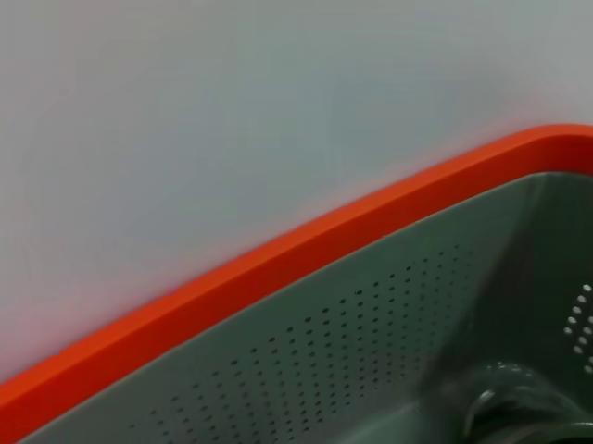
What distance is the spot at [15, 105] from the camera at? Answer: About 0.161 m
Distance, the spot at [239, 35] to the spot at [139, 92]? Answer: About 0.037 m
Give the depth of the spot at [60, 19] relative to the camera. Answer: About 0.154 m
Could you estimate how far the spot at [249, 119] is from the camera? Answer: About 0.204 m
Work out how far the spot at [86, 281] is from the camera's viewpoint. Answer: About 0.209 m
